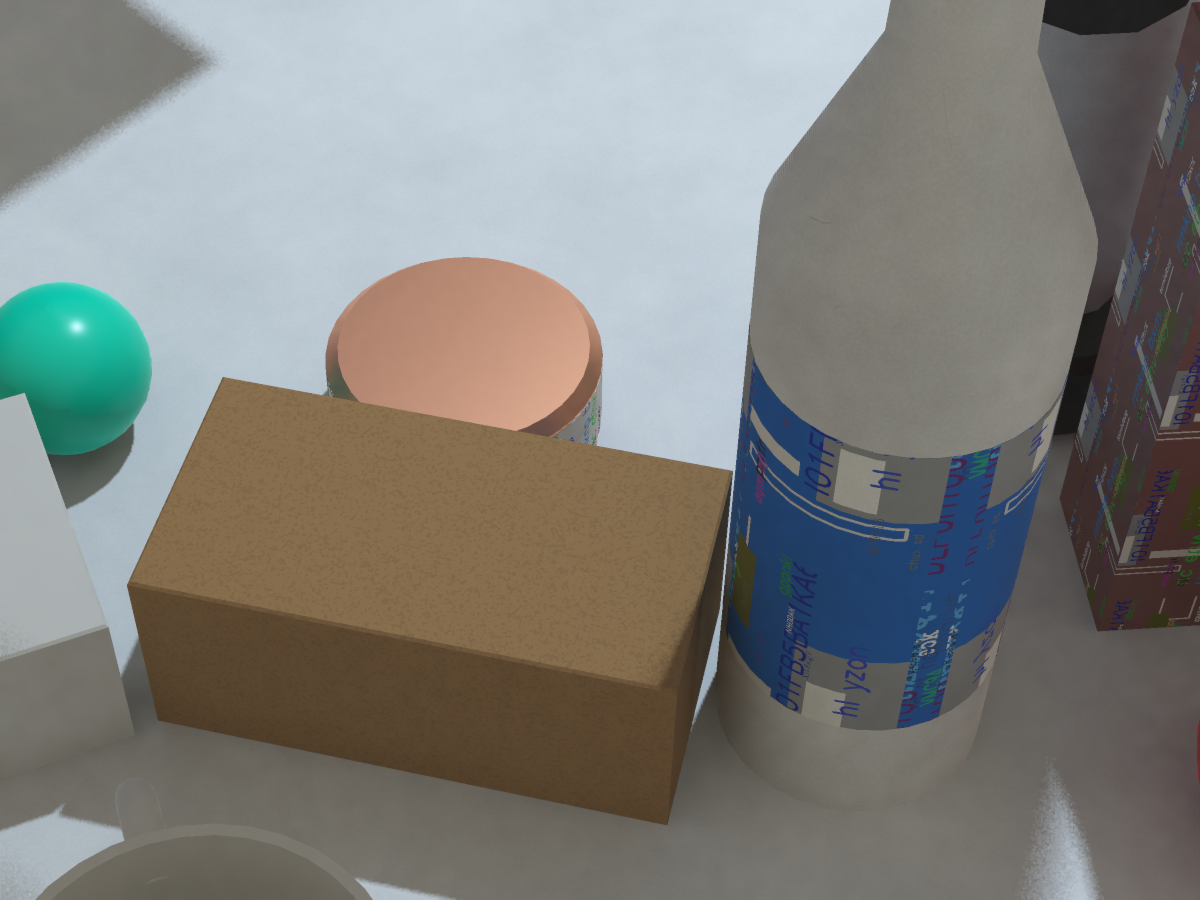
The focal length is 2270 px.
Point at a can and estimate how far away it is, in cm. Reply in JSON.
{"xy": [472, 348], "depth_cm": 69.3}
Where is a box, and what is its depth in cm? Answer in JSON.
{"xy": [435, 597], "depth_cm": 59.4}
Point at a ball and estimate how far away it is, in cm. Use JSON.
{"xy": [74, 364], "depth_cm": 67.1}
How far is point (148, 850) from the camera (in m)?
0.51
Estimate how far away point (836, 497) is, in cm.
53.3
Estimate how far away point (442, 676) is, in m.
0.59
